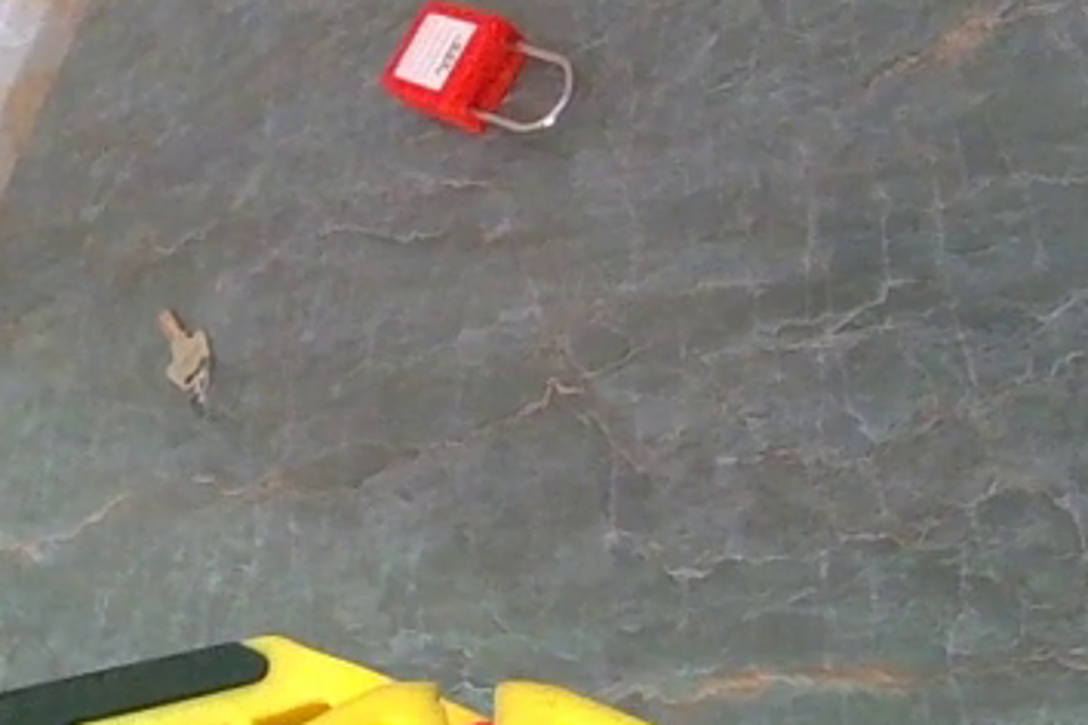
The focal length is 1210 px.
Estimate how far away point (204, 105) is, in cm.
57.1
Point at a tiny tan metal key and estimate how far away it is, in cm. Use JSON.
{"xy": [185, 342], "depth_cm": 50.2}
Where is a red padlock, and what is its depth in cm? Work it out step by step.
Position in the image: (459, 59)
Edges: (455, 127), (508, 22)
Size in pixels = sqrt((508 - 455)^2 + (127 - 22)^2) = 118 px
True size ≈ 4.1 cm
Depth = focal length * true size / size in pixels = 1210 * 4.1 / 118 = 42.0 cm
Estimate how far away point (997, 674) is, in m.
0.255
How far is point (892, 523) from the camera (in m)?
0.282
